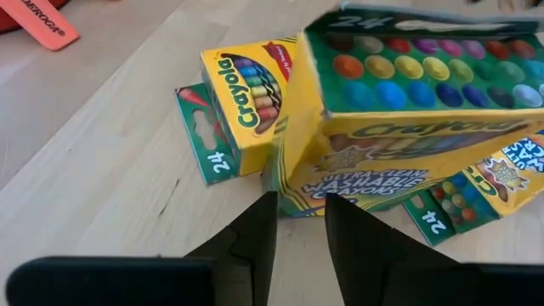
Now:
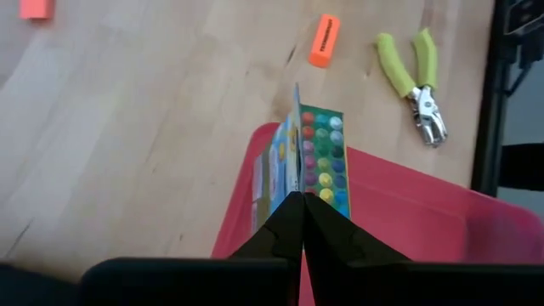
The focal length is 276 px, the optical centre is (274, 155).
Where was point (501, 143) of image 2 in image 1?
out of view
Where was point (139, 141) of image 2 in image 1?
out of view
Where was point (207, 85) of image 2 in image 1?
out of view
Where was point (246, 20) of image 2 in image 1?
out of view
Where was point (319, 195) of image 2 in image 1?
moved
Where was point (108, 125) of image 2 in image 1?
out of view
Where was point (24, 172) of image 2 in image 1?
out of view
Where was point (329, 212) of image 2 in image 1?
on the gripper
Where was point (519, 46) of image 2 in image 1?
out of view
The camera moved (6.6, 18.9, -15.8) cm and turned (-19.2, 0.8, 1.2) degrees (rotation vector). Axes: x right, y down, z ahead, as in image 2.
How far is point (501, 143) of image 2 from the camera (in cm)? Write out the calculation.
In image 1: out of view, so can't triangulate
Estimated depth ≈ 31.1 cm
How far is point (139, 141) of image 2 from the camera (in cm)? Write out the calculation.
In image 1: out of view, so can't triangulate
Estimated depth ≈ 25.7 cm
